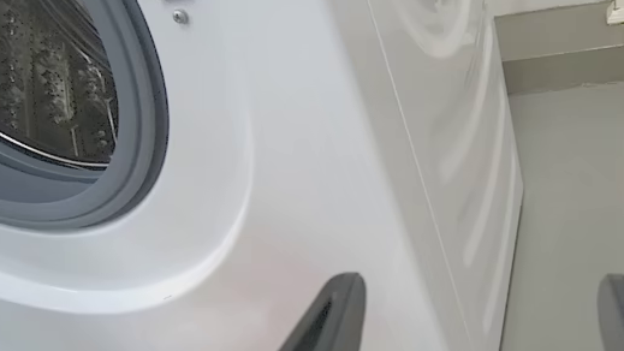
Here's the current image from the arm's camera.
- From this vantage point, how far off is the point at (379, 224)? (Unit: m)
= 0.395
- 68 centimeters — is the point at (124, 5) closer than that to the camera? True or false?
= true
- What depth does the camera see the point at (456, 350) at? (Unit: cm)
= 47.3
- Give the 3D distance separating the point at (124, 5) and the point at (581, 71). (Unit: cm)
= 86.1
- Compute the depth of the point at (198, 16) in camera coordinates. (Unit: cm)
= 37.4
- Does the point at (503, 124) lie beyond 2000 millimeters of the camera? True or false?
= false
